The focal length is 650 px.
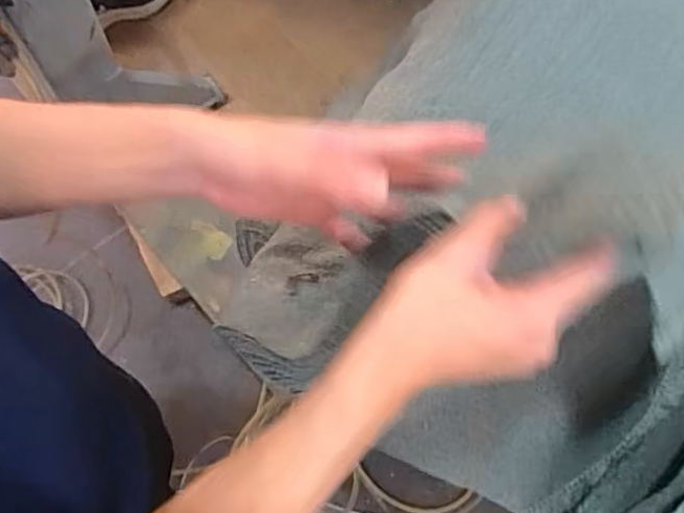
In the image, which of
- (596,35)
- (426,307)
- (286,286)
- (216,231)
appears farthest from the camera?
(216,231)

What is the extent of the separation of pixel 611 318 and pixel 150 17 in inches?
50.13

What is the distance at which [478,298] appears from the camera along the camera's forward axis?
1.132 ft

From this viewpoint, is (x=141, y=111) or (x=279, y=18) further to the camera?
(x=279, y=18)

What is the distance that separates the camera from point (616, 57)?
2.171ft

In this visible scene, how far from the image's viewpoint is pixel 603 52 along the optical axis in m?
0.660

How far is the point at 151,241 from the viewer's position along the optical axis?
1343mm

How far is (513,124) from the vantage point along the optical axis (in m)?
0.586

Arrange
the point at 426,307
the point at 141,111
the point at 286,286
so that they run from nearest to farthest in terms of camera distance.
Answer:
the point at 426,307, the point at 141,111, the point at 286,286

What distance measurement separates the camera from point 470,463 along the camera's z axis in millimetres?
651

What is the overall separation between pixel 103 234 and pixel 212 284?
0.346 metres

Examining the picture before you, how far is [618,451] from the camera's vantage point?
654 millimetres

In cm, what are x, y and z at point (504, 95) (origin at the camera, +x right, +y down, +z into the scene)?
(14.2, -14.1, 59.6)

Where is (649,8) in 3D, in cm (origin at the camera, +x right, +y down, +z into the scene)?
(31.6, -25.4, 71.1)

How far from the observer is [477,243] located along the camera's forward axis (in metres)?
0.350

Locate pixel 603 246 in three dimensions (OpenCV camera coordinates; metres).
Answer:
(0.130, -0.005, 0.336)

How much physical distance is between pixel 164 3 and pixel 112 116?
4.011ft

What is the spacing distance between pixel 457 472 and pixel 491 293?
0.371 m

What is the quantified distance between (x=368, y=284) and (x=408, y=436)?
0.259 metres

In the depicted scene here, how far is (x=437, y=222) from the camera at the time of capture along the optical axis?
37.7 centimetres

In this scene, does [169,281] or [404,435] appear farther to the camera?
[169,281]

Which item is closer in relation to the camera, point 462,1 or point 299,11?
point 462,1

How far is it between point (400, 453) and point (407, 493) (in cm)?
90.5
